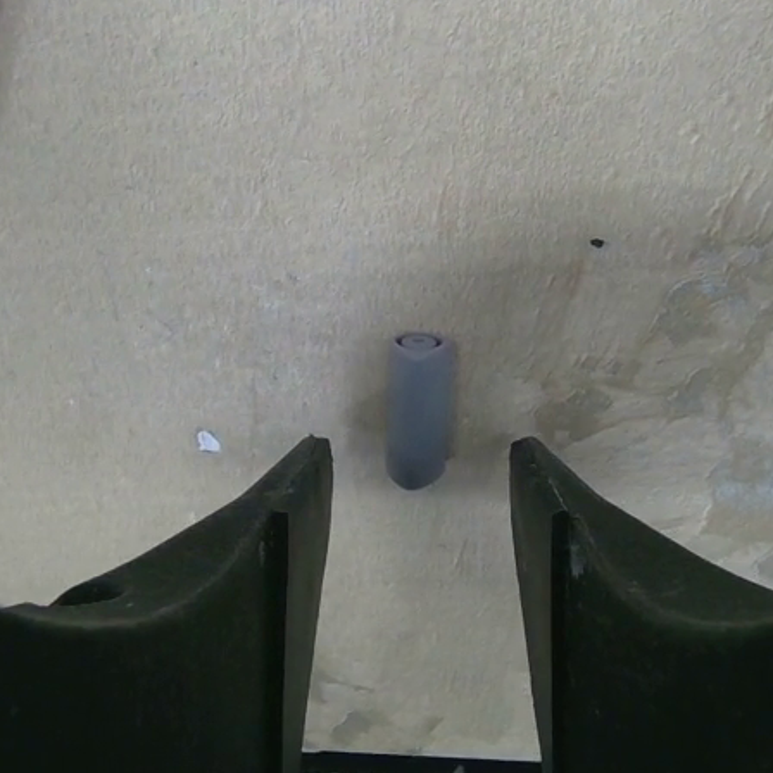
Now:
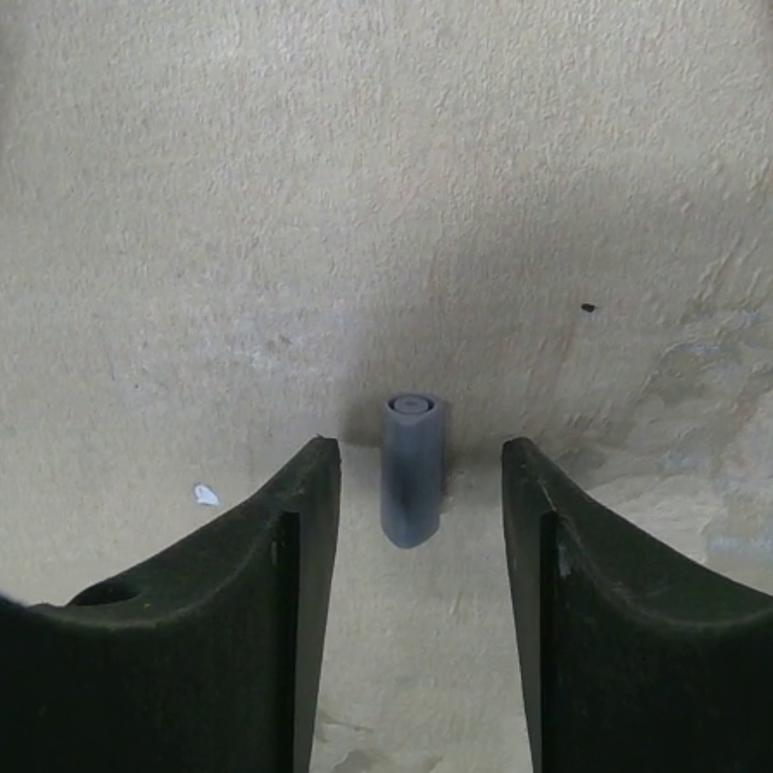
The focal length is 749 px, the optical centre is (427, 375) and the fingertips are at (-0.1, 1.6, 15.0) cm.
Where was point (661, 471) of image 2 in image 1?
[668, 414]
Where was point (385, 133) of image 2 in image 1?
[397, 63]
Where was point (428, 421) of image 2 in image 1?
[436, 358]
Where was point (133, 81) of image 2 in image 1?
[145, 9]
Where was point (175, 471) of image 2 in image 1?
[177, 416]
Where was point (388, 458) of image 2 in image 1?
[395, 396]
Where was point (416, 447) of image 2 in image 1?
[423, 385]
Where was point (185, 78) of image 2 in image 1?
[197, 6]
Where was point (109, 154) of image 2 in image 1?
[119, 84]
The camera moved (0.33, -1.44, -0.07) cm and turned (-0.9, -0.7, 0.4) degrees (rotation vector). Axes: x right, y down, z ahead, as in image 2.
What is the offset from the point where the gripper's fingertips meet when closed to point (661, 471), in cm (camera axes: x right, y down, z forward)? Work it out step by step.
Match in image 1: (668, 414)
Lens distortion: small
Corrected for the turn = (668, 414) rotated by (0.9, 0.7, -0.4) degrees = (678, 401)
Parallax in y = 401 − 471 = -70 px
Pixels from centre = 401 − 375 = 26 px
Depth = (focal length × move down − pixels from centre × move ahead) / parallax = (749 × (-1.44) − 26 × (-0.07)) / (-70) = (-1078.56 − (-1.82)) / (-70) = -1076.74 / (-70) = 15.4 cm
Right of the camera = (x − centre x) × depth / focal length = (661 − 427) × 15.4 / 749 = 4.8 cm
Down from the camera = (y − centre y) × depth / focal length = (471 − 375) × 15.4 / 749 = 2.0 cm
From the fingertips = (right, down, depth) − fingertips = (4.8, 2.0, 15.4) − (-0.1, 1.6, 15.0) = (4.9, 0.4, 0.4) cm
Between the fingers? maybe
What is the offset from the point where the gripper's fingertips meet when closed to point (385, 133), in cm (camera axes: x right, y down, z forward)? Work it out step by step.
Match in image 1: (397, 63)
Lens distortion: small
Corrected for the turn = (397, 63) rotated by (0.9, 0.7, -0.4) degrees = (404, 49)
Parallax in y = 49 − 133 = -84 px
Pixels from centre = 49 − 375 = -326 px
Depth = (focal length × move down − pixels from centre × move ahead) / parallax = (749 × (-1.44) − (-326) × (-0.07)) / (-84) = (-1078.56 − 22.82) / (-84) = -1101.38 / (-84) = 13.1 cm
Right of the camera = (x − centre x) × depth / focal length = (385 − 427) × 13.1 / 749 = -0.7 cm
Down from the camera = (y − centre y) × depth / focal length = (133 − 375) × 13.1 / 749 = -4.2 cm
From the fingertips = (right, down, depth) − fingertips = (-0.7, -4.2, 13.1) − (-0.1, 1.6, 15.0) = (-0.6, -5.8, -1.9) cm
Between the fingers? no
